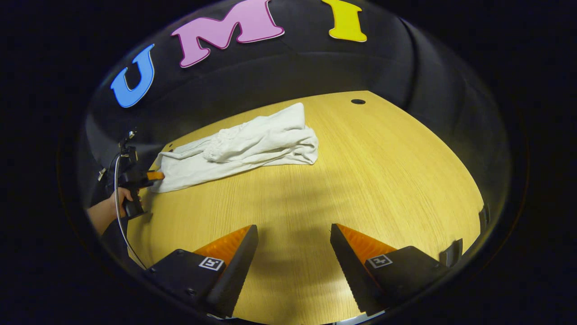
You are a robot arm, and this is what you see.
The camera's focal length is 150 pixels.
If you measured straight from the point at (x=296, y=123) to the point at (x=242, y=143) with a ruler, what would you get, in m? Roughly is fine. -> about 0.15 meters
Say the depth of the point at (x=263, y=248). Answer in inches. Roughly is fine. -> about 8 inches
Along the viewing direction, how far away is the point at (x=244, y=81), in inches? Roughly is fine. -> about 18 inches
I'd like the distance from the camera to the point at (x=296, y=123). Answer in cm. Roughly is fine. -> about 35 centimeters
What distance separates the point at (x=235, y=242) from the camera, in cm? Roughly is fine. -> about 11 centimeters
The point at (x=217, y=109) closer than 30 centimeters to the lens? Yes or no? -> no
